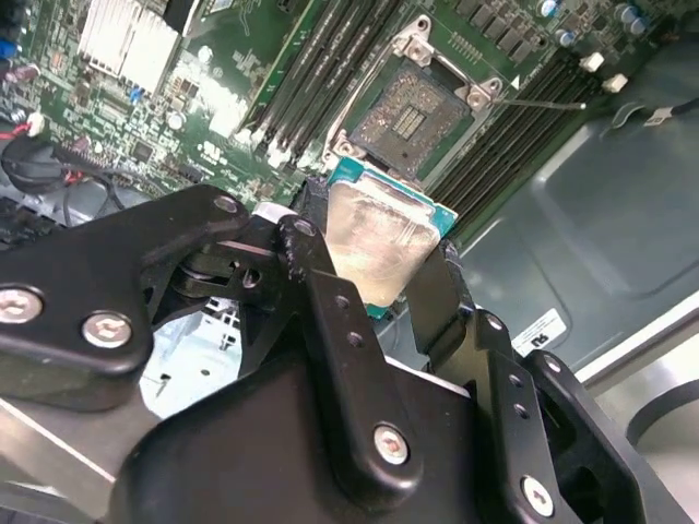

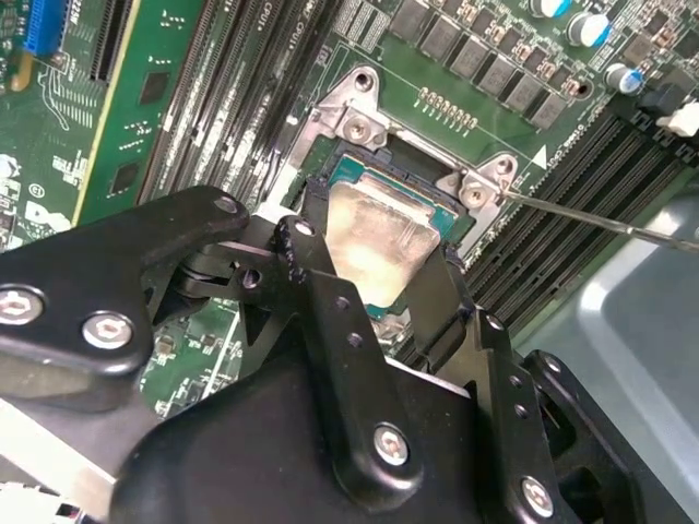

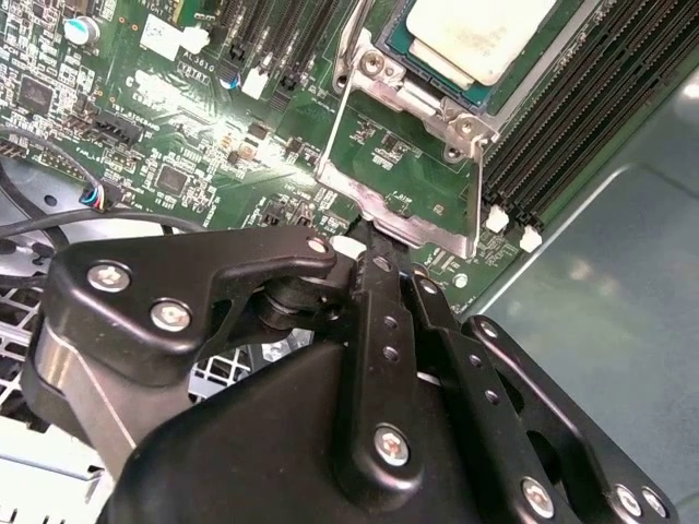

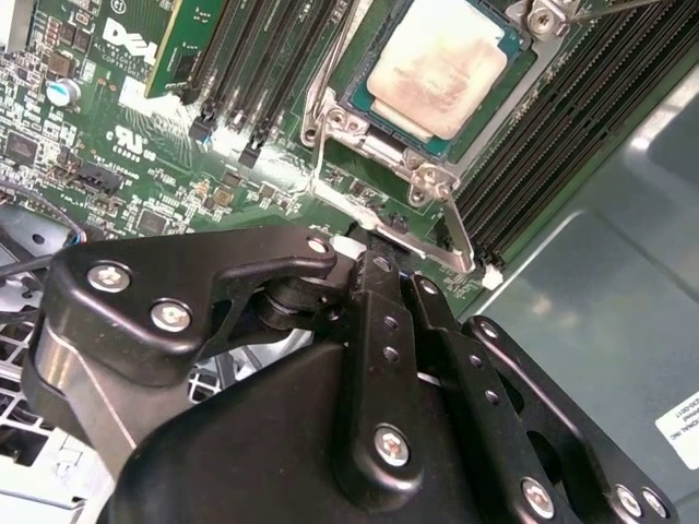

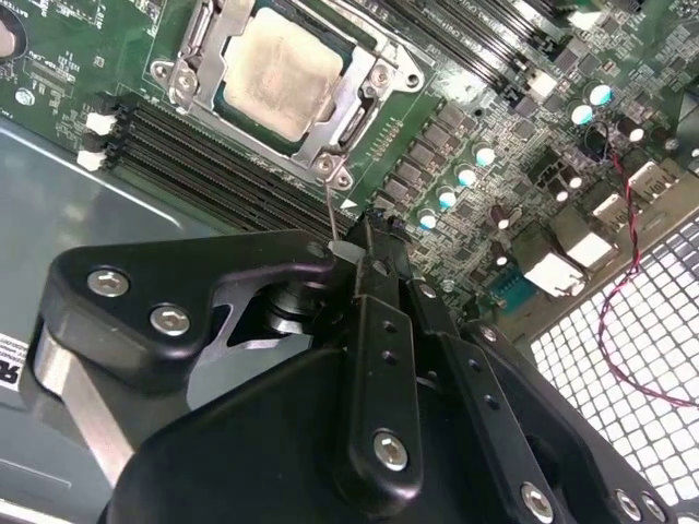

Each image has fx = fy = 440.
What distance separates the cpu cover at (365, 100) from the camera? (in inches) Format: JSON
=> {"estimate_in": 7.3}
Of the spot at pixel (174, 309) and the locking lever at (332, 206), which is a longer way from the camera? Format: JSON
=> {"estimate": "locking lever at (332, 206)"}
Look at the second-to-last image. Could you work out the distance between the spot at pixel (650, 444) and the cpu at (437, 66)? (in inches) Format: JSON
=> {"estimate_in": 5.7}
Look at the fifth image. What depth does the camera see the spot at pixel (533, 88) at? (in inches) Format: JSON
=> {"estimate_in": 6.4}
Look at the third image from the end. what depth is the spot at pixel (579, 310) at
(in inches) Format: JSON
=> {"estimate_in": 6.9}
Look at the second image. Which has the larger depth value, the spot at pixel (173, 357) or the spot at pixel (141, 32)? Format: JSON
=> {"estimate": "spot at pixel (173, 357)"}
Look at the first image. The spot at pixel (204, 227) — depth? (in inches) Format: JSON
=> {"estimate_in": 3.7}
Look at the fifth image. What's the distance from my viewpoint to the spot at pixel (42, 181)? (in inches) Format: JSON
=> {"estimate_in": 7.7}
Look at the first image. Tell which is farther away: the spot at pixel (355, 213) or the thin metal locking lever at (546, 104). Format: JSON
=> {"estimate": "thin metal locking lever at (546, 104)"}
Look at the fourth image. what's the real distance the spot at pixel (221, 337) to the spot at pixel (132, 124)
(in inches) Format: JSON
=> {"estimate_in": 4.9}
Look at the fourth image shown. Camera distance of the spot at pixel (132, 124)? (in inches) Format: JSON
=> {"estimate_in": 6.9}
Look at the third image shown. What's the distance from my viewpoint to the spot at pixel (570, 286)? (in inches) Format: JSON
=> {"estimate_in": 7.3}
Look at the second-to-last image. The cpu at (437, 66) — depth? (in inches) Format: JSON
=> {"estimate_in": 6.3}
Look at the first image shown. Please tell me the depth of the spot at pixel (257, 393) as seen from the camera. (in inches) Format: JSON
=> {"estimate_in": 2.7}
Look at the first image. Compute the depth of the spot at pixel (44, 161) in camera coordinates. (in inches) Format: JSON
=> {"estimate_in": 11.2}
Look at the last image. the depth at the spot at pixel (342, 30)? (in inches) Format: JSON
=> {"estimate_in": 6.7}
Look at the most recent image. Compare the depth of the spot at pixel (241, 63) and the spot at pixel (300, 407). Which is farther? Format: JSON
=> {"estimate": "spot at pixel (241, 63)"}
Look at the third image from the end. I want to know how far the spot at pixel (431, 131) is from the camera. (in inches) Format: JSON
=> {"estimate_in": 7.1}
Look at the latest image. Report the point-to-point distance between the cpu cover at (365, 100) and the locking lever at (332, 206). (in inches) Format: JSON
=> {"estimate_in": 2.2}
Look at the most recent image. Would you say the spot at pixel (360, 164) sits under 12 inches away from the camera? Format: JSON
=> {"estimate": true}
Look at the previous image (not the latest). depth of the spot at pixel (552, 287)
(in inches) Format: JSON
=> {"estimate_in": 7.6}
